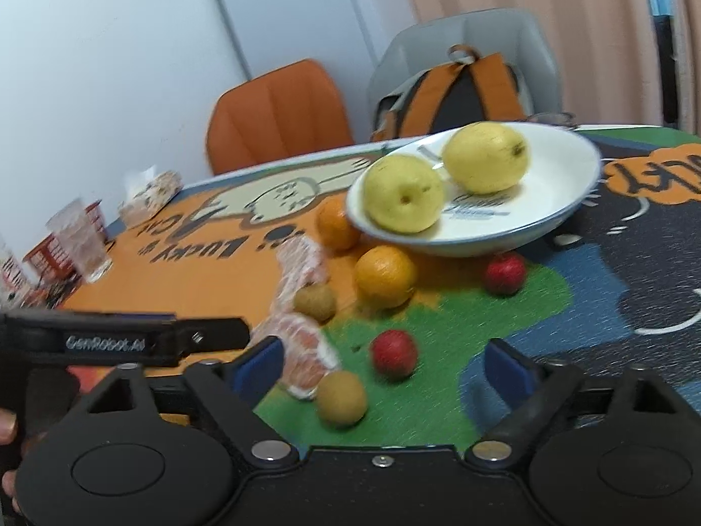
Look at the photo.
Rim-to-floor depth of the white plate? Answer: around 0.03m
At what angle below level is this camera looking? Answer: around 32°
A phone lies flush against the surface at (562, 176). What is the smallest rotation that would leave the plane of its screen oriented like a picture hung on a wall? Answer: around 51°
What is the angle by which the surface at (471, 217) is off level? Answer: around 1°
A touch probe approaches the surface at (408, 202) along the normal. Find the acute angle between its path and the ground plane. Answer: around 22°
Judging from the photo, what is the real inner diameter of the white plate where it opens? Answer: around 0.19m
